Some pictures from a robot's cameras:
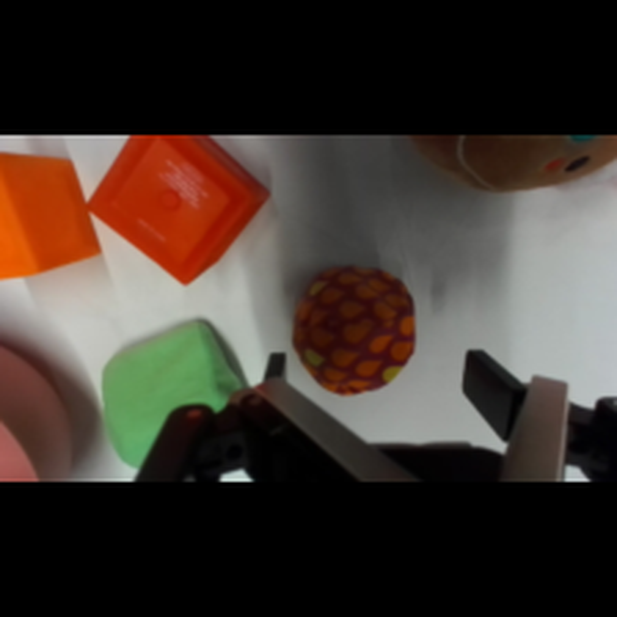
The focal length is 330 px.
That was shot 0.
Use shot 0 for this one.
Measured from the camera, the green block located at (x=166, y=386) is 19.6 centimeters away.
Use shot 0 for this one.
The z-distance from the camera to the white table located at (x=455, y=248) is 19.7 centimeters.
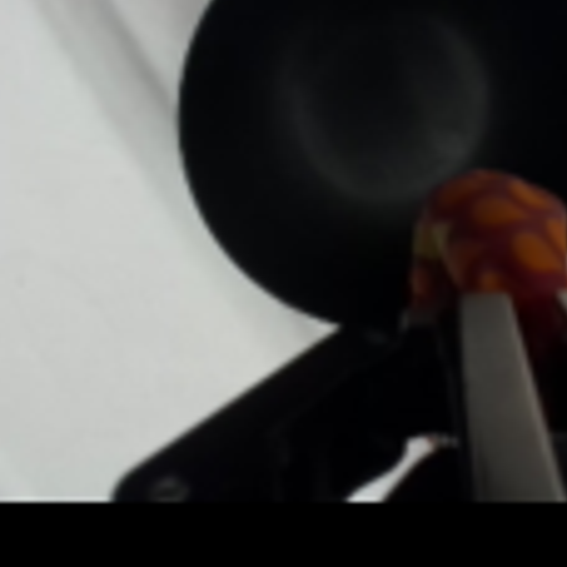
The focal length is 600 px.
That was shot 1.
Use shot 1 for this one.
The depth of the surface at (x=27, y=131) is 31.8 centimeters.
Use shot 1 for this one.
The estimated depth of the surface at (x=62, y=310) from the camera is 35.5 centimeters.
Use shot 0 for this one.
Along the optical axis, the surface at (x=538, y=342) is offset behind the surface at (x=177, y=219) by 6.7 centimeters.
